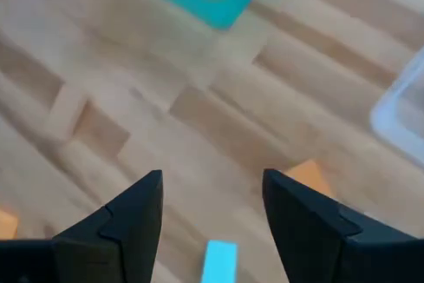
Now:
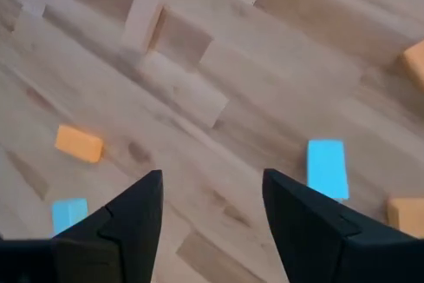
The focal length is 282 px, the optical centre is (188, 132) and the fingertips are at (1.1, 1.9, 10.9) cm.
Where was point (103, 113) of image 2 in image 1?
[21, 192]
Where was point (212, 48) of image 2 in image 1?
[129, 143]
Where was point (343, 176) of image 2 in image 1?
out of view
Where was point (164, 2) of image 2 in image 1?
[90, 95]
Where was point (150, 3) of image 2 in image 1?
[75, 95]
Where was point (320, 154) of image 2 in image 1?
[215, 256]
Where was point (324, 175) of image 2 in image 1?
[216, 280]
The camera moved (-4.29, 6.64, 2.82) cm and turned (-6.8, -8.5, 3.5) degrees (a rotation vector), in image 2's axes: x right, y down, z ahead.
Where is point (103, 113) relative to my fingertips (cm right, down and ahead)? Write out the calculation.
Same point in image 1: (21, 192)
Lens distortion: small
Without the rotation = (21, 192) rotated by (6.8, 8.5, -3.5) degrees = (78, 163)
Shift in y = 163 − 113 = 50 px
Pixels from centre = 163 − 132 = 31 px
Depth = (focal length × move down − pixels from centre × move ahead) / shift = (282 × 6.64 − 31 × 2.82) / 50 = (1872.48 − 87.42) / 50 = 1785.06 / 50 = 35.7 cm
Right of the camera = (x − centre x) × depth / focal length = (103 − 188) × 35.7 / 282 = -10.8 cm
Down from the camera = (y − centre y) × depth / focal length = (113 − 132) × 35.7 / 282 = -2.4 cm
Offset = (right, down, depth) − fingertips = (-10.8, -2.4, 35.7) − (1.1, 1.9, 10.9) = (-11.9, -4.3, 24.8) cm
Between the fingers? no
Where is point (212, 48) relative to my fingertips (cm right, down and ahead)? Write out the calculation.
Same point in image 1: (129, 143)
Lens distortion: small
Without the rotation = (129, 143) rotated by (6.8, 8.5, -3.5) degrees = (171, 112)
Shift in y = 112 − 48 = 64 px
Pixels from centre = 112 − 132 = -20 px
Depth = (focal length × move down − pixels from centre × move ahead) / shift = (282 × 6.64 − (-20) × 2.82) / 64 = (1872.48 − (-56.4)) / 64 = 1928.88 / 64 = 30.1 cm
Right of the camera = (x − centre x) × depth / focal length = (212 − 188) × 30.1 / 282 = 2.6 cm
Down from the camera = (y − centre y) × depth / focal length = (48 − 132) × 30.1 / 282 = -9.0 cm
Offset = (right, down, depth) − fingertips = (2.6, -9.0, 30.1) − (1.1, 1.9, 10.9) = (1.5, -10.9, 19.2) cm
Between the fingers? no
